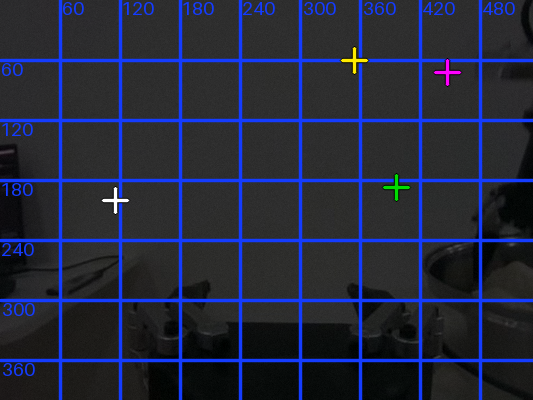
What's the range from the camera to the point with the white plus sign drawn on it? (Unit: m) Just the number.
0.743

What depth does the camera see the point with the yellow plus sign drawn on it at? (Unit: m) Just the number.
0.678

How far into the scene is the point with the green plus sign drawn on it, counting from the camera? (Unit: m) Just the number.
0.690

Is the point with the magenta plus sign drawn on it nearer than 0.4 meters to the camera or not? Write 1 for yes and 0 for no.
0

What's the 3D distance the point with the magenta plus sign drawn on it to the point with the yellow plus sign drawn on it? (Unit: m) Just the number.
0.174

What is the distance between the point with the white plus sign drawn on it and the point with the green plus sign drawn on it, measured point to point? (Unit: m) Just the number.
0.570

